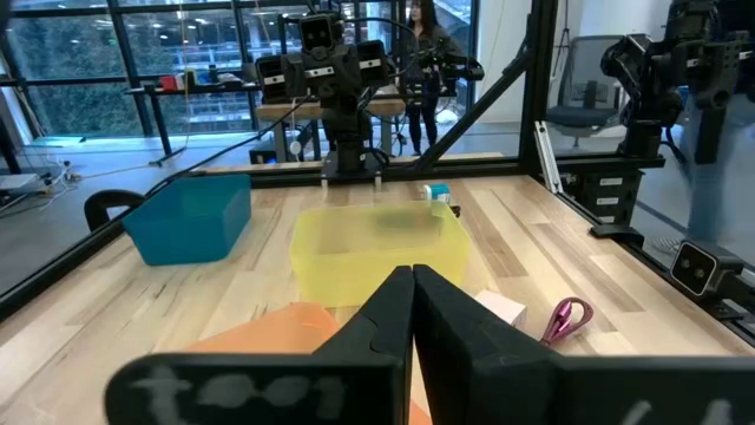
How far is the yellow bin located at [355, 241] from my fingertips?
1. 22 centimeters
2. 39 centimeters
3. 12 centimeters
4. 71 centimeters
2.
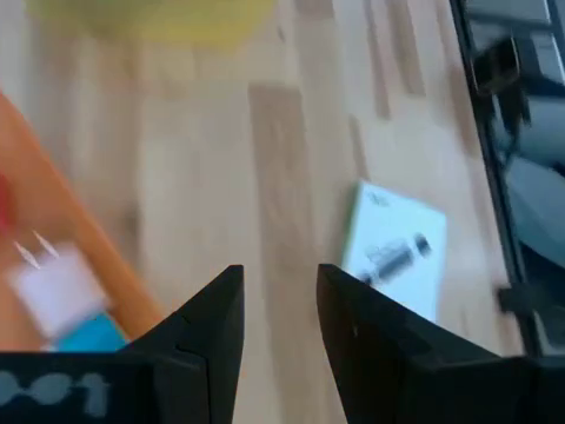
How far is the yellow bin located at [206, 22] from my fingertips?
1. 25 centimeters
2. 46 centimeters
1.
